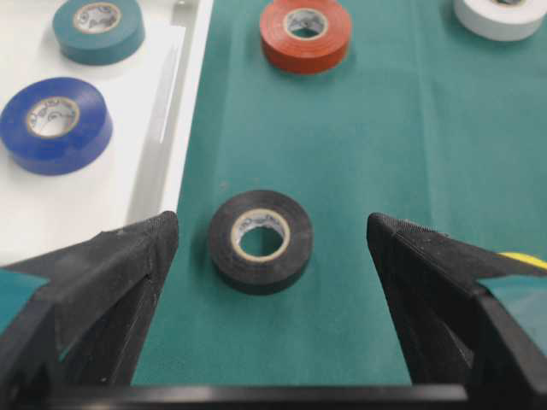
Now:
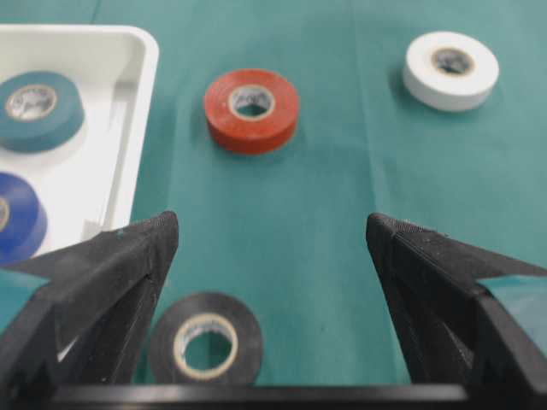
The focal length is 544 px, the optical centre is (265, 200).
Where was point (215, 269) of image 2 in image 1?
[268, 174]
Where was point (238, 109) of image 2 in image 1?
[293, 30]
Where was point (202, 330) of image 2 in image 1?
[256, 225]
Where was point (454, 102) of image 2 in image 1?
[503, 31]
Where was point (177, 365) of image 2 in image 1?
[234, 250]
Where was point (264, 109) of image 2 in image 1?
[317, 31]
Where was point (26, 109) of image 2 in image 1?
[91, 25]
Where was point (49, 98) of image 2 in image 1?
[113, 15]
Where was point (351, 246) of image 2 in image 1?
[397, 159]
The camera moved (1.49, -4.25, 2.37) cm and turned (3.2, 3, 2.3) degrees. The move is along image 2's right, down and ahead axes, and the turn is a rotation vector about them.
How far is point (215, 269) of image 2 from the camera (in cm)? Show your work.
Match in image 1: (268, 174)
Lens distortion: small
With the camera's turn undone = (268, 174) rotated by (-3.2, -3, -2.3) degrees = (239, 205)
Disparity in y = 205 - 269 = -64 px
Pixels from centre = 205 - 200 = 5 px
Depth = (focal length × move down - pixels from centre × move ahead) / disparity = (544 × (-4.25) - 5 × 2.37) / (-64) = (-2312 - 11.85) / (-64) = -2323.85 / (-64) = 36.3 cm
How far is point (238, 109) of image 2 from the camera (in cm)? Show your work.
Match in image 1: (293, 30)
Lens distortion: small
With the camera's turn undone = (293, 30) rotated by (-3.2, -3, -2.3) degrees = (258, 63)
Disparity in y = 63 - 109 = -46 px
Pixels from centre = 63 - 200 = -137 px
Depth = (focal length × move down - pixels from centre × move ahead) / disparity = (544 × (-4.25) - (-137) × 2.37) / (-46) = (-2312 - (-324.69)) / (-46) = -1987.31 / (-46) = 43.2 cm
